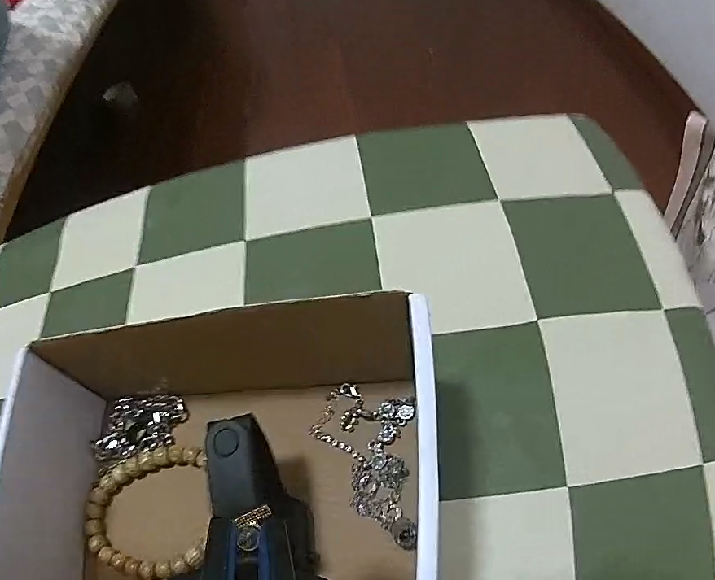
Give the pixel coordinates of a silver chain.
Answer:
(139,422)

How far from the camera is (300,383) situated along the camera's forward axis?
0.232 meters

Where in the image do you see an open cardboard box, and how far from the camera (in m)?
(217,333), 0.196 m

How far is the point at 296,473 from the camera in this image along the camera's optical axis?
215 mm

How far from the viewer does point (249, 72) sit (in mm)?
1245

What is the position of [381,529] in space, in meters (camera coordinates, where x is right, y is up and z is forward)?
(0.013, -0.100, 0.197)

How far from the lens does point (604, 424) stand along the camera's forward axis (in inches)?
8.20

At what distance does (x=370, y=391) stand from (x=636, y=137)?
1024 mm

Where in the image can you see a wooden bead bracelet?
[129,545]

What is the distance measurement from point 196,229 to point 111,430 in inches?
5.48

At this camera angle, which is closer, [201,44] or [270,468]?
[270,468]

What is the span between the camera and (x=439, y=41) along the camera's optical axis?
119.7 centimetres

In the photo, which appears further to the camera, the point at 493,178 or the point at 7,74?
the point at 7,74

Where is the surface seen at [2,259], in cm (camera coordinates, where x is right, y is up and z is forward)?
(-29.2, 4.2, 34.8)

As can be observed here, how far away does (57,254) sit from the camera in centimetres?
33.0

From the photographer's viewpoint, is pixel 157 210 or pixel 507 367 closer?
pixel 507 367

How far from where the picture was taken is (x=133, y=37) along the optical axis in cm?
158.6

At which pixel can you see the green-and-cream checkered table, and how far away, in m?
[560, 358], 0.229 m

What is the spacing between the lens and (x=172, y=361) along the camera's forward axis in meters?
0.214

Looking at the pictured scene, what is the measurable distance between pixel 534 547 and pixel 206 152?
3.534ft

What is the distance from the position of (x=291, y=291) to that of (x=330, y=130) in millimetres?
851

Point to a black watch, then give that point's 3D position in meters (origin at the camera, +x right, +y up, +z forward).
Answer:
[239,455], at (-0.042, -0.059, 0.170)
